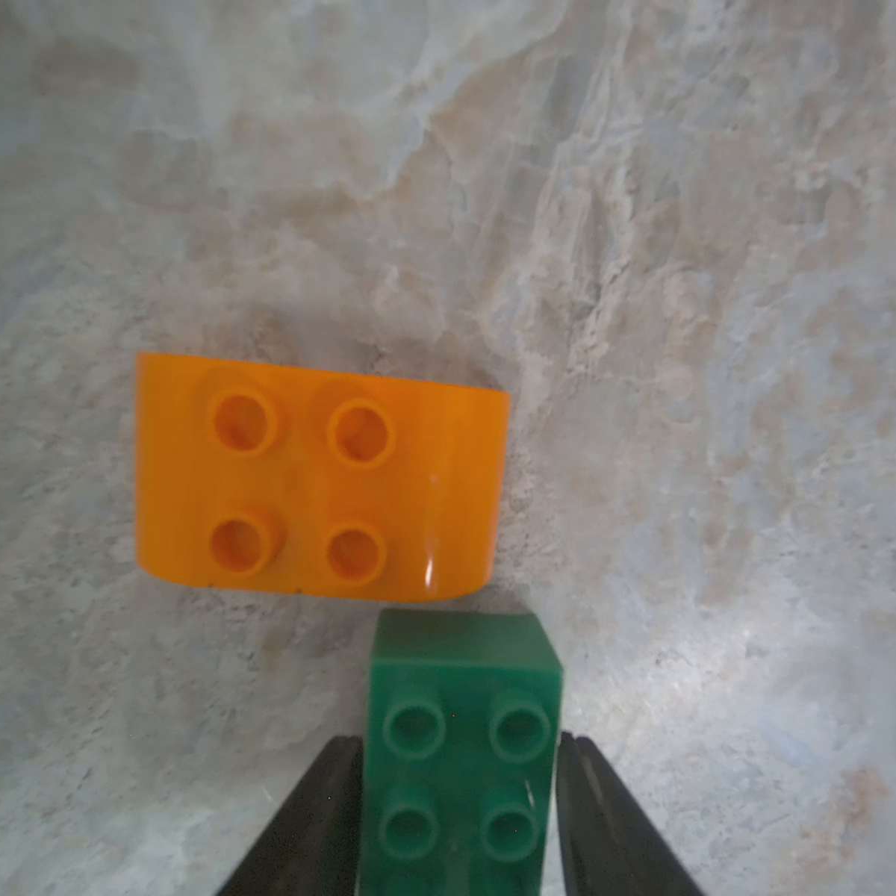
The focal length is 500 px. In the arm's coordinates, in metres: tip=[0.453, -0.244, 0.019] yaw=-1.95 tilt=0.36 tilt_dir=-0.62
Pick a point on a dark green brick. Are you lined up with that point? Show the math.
Dark green brick: pixel (464, 698)
Where the gripper would land: (463, 755)
Error right in the image ≈ -0.001 m
Error up in the image ≈ 0.020 m
Image right, in the arm's axes = (cos(yaw), sin(yaw)) = (cos(-1.95), sin(-1.95)) = (-0.370, -0.929)
Image up, in the arm's axes = (-sin(yaw), cos(yaw)) = (0.929, -0.370)
Move = error right · image right + error up · image up = -0.001 · (-0.370, -0.929) + 0.020 · (0.929, -0.370) = (0.019, -0.006) m
Goal = tip + move = (0.453, -0.244) + (0.019, -0.006) = (0.472, -0.250) m
Length of the move = √(0.019² + (-0.006)²) = 0.01992 m
Lined up (within 0.02 m)? 0.01992 < 0.02, so yes
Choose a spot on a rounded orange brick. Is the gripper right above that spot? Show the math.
Rounded orange brick: pixel (315, 474)
Where the gripper would land: (463, 755)
Error right in the image ≈ -0.022 m
Error up in the image ≈ 0.053 m
Image right, in the arm's axes = (cos(yaw), sin(yaw)) = (cos(-1.95), sin(-1.95)) = (-0.370, -0.929)
Image up, in the arm's axes = (-sin(yaw), cos(yaw)) = (0.929, -0.370)
Move = error right · image right + error up · image up = -0.022 · (-0.370, -0.929) + 0.053 · (0.929, -0.370) = (0.057, 0.001) m
Goal = tip + move = (0.453, -0.244) + (0.057, 0.001) = (0.510, -0.243) m
Length of the move = √(0.057² + 0.001²) = 0.057 m
Lined up (within 0.02 m)? 0.057 ≥ 0.02, so no
